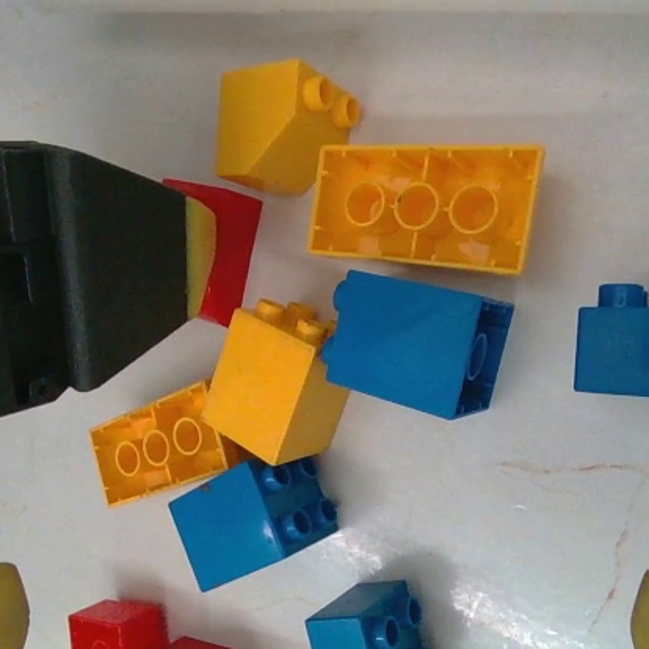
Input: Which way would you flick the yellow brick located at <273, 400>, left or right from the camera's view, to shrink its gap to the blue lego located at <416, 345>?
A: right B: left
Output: A: right
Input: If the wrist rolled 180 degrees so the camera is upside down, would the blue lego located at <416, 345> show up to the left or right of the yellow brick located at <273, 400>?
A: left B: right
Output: A: left
